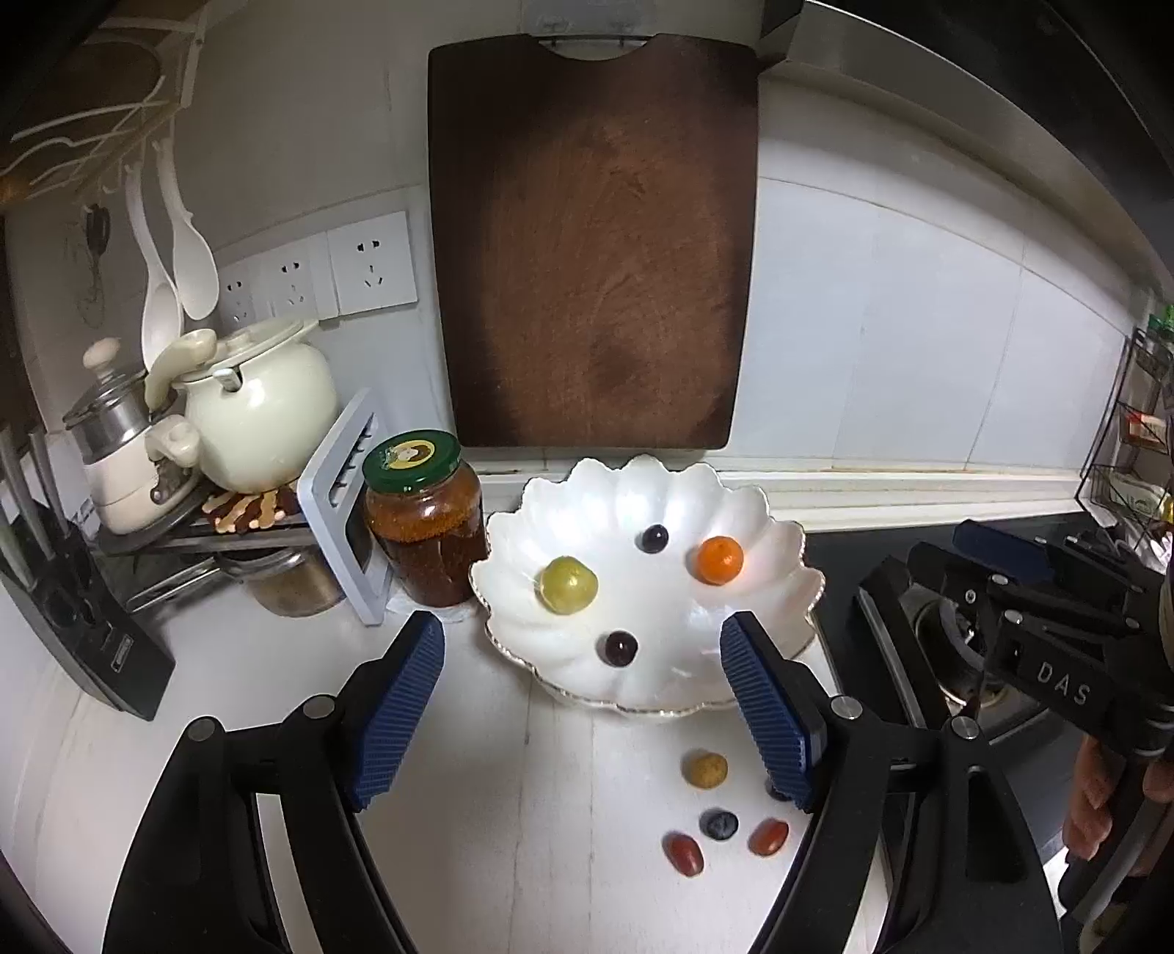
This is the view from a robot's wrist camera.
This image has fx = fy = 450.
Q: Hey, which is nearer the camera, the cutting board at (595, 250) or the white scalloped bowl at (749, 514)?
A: the cutting board
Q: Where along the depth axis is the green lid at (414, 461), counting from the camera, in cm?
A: ~33.6 cm
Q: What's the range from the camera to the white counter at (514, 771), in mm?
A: ~280 mm
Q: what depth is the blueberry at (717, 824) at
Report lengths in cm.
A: ~23.0 cm
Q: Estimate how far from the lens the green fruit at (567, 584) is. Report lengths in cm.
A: ~36.4 cm
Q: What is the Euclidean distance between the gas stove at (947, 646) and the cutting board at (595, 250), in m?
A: ~0.450 m
